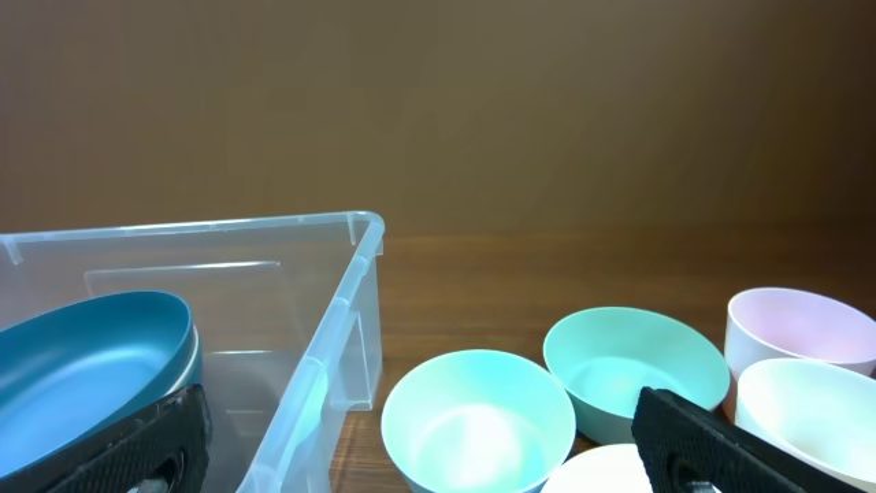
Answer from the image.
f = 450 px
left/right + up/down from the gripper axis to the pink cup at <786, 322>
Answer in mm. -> 244 millimeters right, 105 millimeters down.
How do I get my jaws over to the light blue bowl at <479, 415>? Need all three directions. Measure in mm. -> 33 millimeters right, 180 millimeters down, 174 millimeters forward.
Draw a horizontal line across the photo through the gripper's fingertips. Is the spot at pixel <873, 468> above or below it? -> Below.
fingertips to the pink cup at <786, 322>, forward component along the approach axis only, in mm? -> 186 millimeters.
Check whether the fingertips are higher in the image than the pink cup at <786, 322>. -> No.
